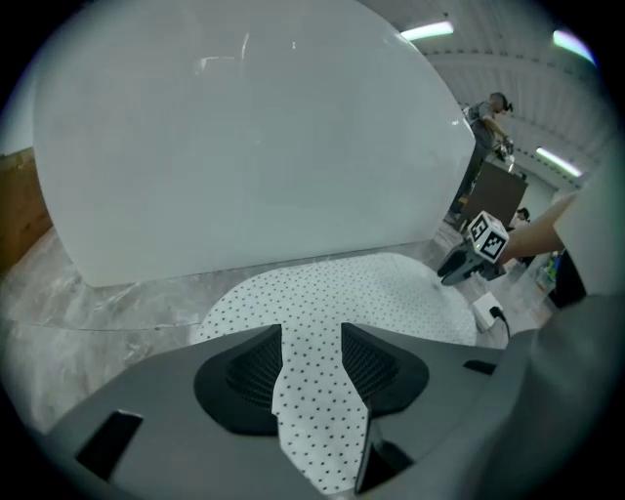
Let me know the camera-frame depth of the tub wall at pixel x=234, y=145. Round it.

~17 centimeters.

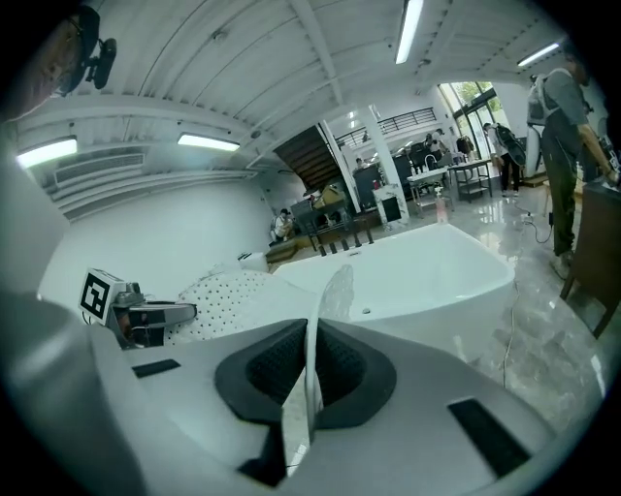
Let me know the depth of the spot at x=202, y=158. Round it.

~251 centimeters.

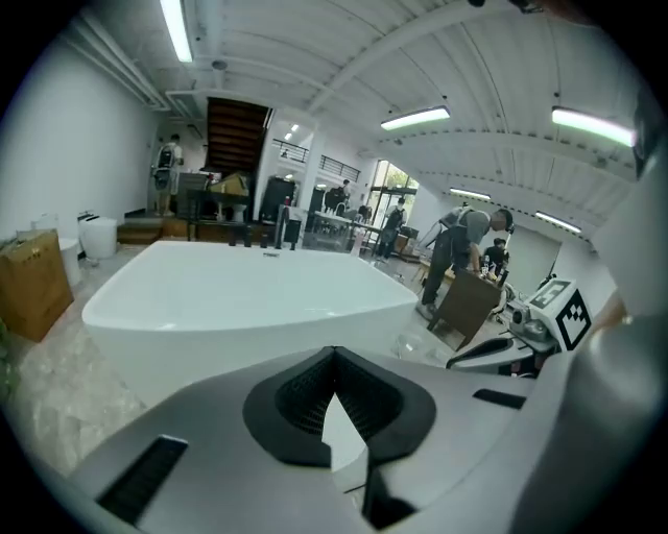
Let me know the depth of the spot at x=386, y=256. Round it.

~437 centimeters.

